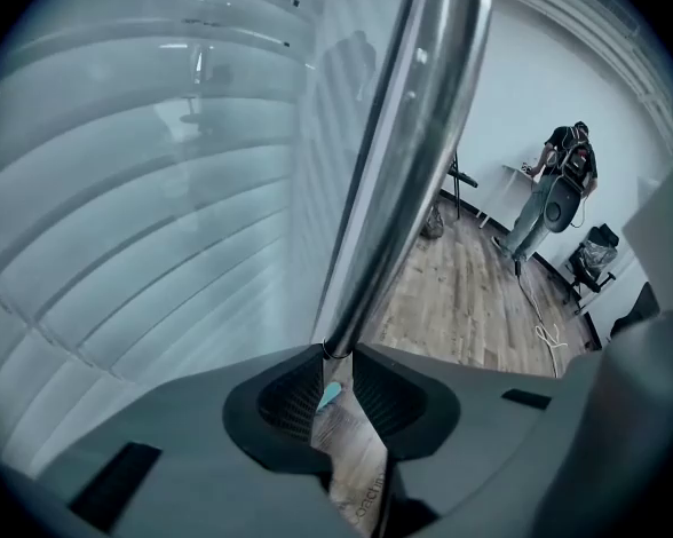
Q1. Quick sanity check: the surface at (495, 263) more than 20 in out from the camera?
1: No 2: Yes
A1. 2

Q2. How much further from the lens than the surface at (385, 326) is the surface at (480, 308)?
1: 5.4 in 2: 3.5 in
A2. 1

Q3. Which of the surface at (446, 216) and the surface at (448, 270) is at the front, depth-wise?
1: the surface at (446, 216) 2: the surface at (448, 270)
A3. 2

Q4. Which one is farther, camera-wise: the surface at (450, 194) or the surface at (477, 150)?
1: the surface at (450, 194) 2: the surface at (477, 150)
A4. 1

Q5. Give me the direct distance from the surface at (448, 270) to the surface at (480, 308).
1: 5.7 in 2: 10.1 in
A5. 2

Q6. Can you estimate how far the surface at (477, 150) is from the surface at (385, 326)?
1: 81.6 in 2: 120.1 in
A6. 1

Q7. For the log: distance between the surface at (495, 263) and the surface at (446, 216)?
1: 43.9 in 2: 12.3 in 3: 23.2 in 4: 6.5 in
A7. 3

